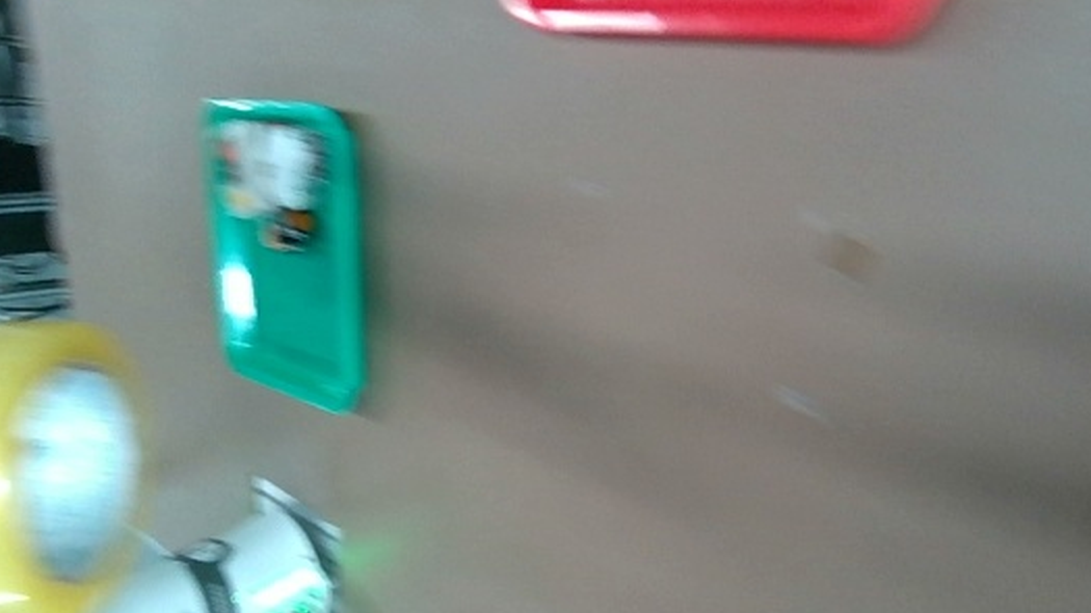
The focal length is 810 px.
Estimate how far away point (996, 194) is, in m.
0.481
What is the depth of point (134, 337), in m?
1.278
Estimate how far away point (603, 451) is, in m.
0.717
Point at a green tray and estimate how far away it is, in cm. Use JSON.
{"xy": [289, 306], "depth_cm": 94.5}
